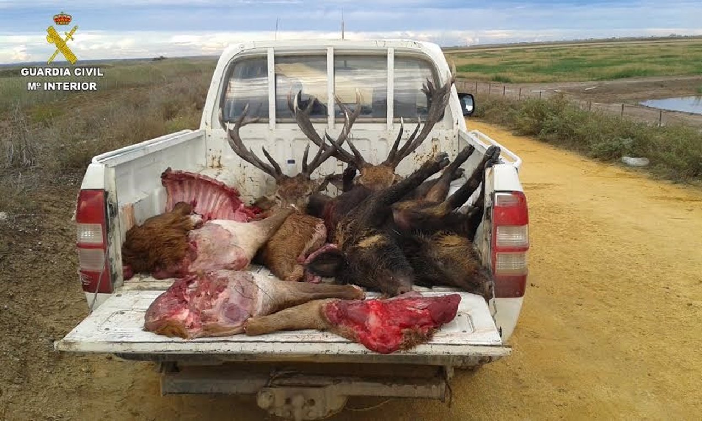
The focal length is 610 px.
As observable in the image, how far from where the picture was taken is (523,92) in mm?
31062

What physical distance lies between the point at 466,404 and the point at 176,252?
81.6 inches

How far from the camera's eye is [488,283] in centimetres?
302

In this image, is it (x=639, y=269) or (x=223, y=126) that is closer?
(x=223, y=126)

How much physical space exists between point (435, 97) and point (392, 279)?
2.32 metres

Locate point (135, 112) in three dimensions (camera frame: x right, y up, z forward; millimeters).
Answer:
(-5610, 2559, 15852)

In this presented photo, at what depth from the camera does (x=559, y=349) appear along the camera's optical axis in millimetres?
4660

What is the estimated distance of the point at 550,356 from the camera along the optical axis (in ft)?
15.0

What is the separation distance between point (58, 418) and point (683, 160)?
10.7m

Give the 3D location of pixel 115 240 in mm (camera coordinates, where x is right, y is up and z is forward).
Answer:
(-1200, -155, 3105)

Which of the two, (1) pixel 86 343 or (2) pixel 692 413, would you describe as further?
(2) pixel 692 413

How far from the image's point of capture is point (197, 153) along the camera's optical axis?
5039mm

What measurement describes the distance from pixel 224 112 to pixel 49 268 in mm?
2283

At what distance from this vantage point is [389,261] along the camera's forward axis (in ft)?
10.5

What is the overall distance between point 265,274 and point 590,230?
18.4 feet

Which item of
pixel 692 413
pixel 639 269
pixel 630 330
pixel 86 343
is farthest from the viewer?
pixel 639 269

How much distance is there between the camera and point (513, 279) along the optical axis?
300 centimetres

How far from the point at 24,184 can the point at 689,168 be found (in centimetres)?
1047

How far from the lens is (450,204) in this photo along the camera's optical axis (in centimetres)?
356

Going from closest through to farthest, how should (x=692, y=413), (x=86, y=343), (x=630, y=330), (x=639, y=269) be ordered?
(x=86, y=343)
(x=692, y=413)
(x=630, y=330)
(x=639, y=269)

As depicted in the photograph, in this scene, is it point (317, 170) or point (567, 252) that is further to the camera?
point (567, 252)

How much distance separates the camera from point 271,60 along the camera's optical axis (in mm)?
5281

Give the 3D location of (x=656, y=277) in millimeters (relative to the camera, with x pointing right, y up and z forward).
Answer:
(3099, -675, 6180)
